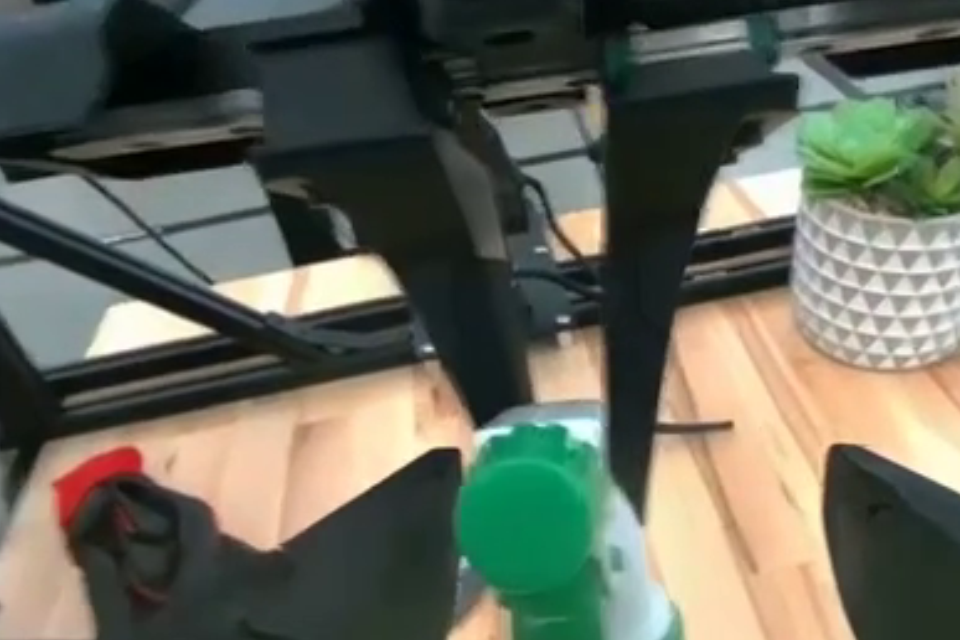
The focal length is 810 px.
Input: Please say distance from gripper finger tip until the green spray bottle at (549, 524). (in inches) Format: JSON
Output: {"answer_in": 1.3}
